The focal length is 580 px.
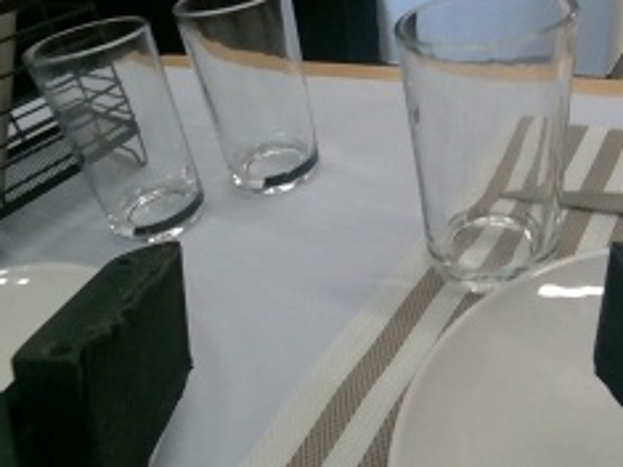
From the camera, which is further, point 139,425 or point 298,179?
point 298,179

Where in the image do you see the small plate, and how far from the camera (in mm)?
(576, 444), 176 mm

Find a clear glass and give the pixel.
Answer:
(491,131)

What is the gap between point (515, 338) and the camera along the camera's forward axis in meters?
0.206

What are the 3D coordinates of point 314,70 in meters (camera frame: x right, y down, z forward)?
(0.003, -0.157, 0.559)

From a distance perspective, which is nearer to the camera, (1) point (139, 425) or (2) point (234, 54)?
(1) point (139, 425)

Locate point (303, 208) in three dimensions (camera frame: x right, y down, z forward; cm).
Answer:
(-0.4, -1.4, 32.9)

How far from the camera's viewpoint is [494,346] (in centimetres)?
20.4

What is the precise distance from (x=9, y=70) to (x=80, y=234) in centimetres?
11.0

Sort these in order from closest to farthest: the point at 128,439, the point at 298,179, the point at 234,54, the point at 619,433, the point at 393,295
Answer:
the point at 128,439 < the point at 619,433 < the point at 393,295 < the point at 234,54 < the point at 298,179

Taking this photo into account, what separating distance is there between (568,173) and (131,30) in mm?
245

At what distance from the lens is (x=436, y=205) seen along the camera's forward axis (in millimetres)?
227

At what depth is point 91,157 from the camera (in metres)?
0.299

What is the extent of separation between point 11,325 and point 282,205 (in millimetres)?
151

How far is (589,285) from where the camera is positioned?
0.217 metres

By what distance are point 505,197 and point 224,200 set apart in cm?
18.9

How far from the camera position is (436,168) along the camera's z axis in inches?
8.43

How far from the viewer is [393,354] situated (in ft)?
0.743

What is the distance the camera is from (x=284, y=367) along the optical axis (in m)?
0.235
